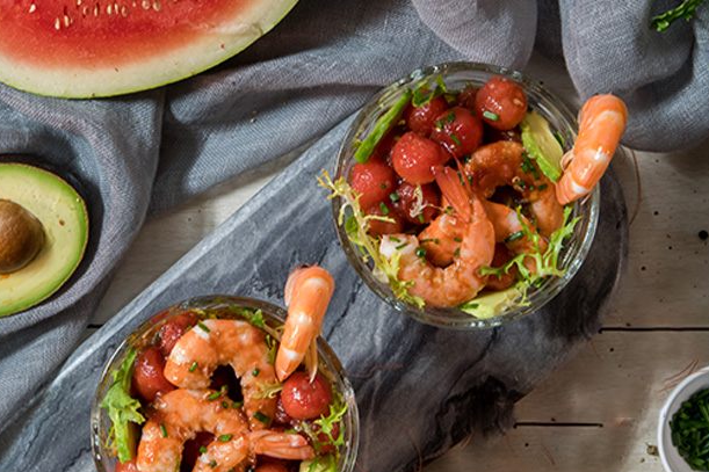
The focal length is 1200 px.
Operator: Judging by the image, how wide do you think the shrimp near (464, 261) is?
Robot: approximately 47 millimeters
Operator: Let's figure out how wide the glass bowl near (454, 84) is.
Robot: approximately 122 millimeters
Operator: What is the distance between the shrimp near (464, 261) and the glass bowl near (454, 84), measured point to point?
Robot: approximately 89 millimeters
Operator: Estimate the camera's range to the shrimp near (464, 261).
Robot: approximately 522 millimeters
